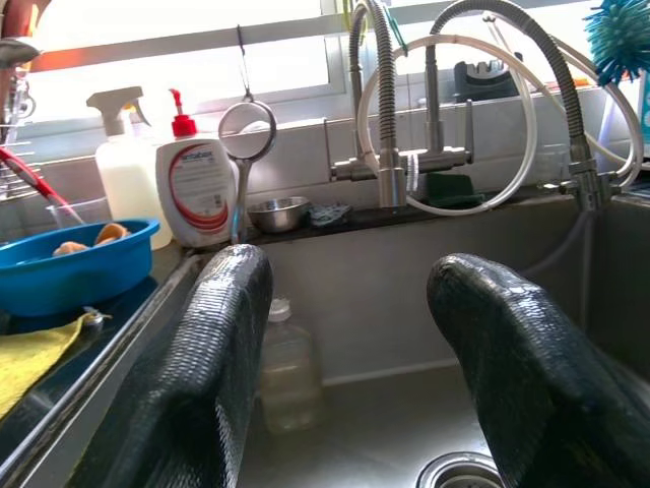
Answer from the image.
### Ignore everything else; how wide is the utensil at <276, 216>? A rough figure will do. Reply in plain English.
0.07 m

